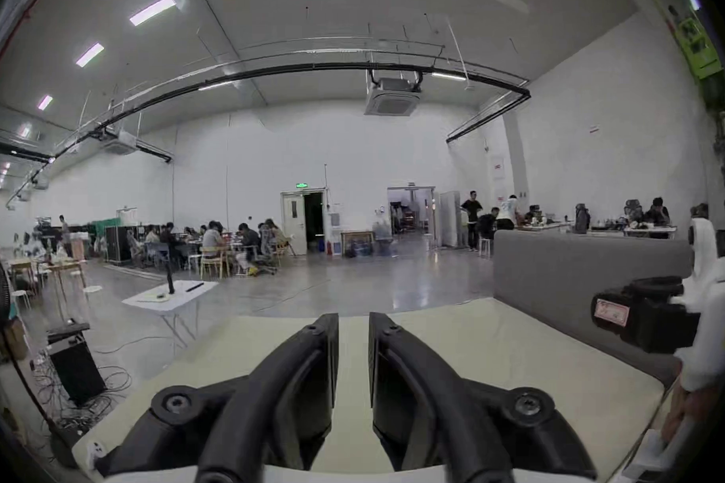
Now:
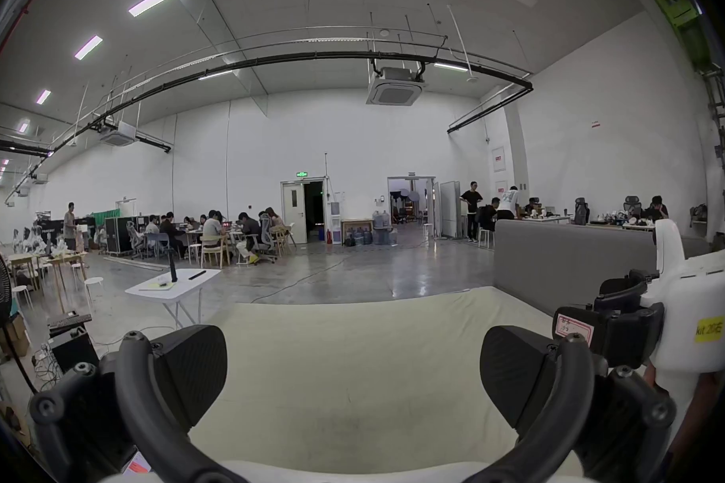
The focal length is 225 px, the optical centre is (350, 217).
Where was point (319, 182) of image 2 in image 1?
[319, 193]
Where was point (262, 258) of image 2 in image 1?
[262, 269]
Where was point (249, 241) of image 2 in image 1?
[249, 252]
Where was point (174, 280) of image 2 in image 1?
[172, 292]
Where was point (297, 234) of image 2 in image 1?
[297, 245]
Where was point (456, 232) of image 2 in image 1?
[457, 241]
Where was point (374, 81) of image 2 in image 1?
[372, 92]
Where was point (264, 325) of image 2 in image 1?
[262, 338]
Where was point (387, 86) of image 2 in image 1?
[385, 97]
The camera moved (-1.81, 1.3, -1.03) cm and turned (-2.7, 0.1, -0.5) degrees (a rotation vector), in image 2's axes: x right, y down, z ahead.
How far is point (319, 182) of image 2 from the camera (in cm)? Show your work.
In image 1: (319, 193)
Lens distortion: small
Without the rotation = (319, 193) rotated by (2.7, -0.1, 0.5) degrees = (319, 182)
Disparity in x = 319 - 319 = 0 px, too small to triangulate
Depth by eye: about 751.7 cm
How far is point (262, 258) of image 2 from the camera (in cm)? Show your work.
In image 1: (262, 269)
Lens distortion: small
Without the rotation = (262, 269) rotated by (2.7, -0.1, 0.5) degrees = (262, 257)
Disparity in y = 257 - 258 = -1 px, too small to triangulate
Depth by eye: about 490.7 cm
